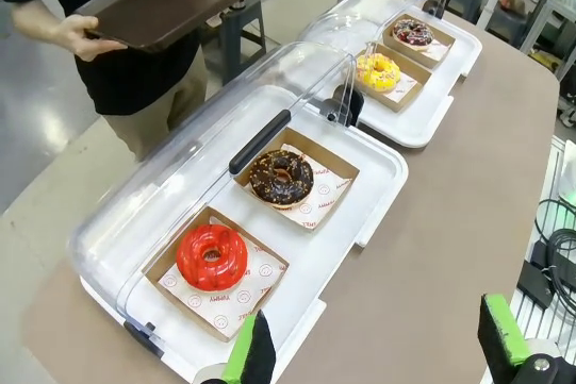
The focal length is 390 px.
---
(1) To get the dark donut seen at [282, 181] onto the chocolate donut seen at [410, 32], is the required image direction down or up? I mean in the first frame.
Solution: up
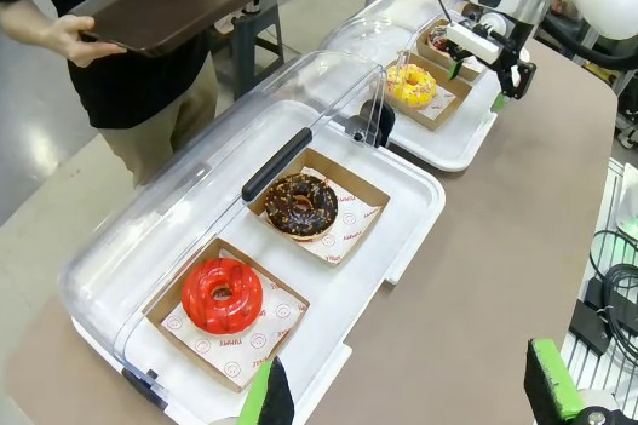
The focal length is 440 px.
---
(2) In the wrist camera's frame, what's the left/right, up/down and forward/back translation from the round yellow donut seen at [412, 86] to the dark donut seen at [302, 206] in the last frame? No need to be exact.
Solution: 16 centimeters left, then 21 centimeters down, then 16 centimeters back
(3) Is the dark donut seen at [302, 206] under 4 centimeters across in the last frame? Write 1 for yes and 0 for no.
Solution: 0
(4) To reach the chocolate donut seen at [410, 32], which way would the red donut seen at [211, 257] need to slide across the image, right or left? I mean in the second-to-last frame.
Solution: right
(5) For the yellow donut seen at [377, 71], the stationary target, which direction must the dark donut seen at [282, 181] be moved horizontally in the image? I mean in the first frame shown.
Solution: right
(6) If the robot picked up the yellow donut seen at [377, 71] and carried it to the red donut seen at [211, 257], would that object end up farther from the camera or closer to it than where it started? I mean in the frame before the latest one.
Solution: closer
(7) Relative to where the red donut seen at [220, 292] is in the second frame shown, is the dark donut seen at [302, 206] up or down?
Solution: up
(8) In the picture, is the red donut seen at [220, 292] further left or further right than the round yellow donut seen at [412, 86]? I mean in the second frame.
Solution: left
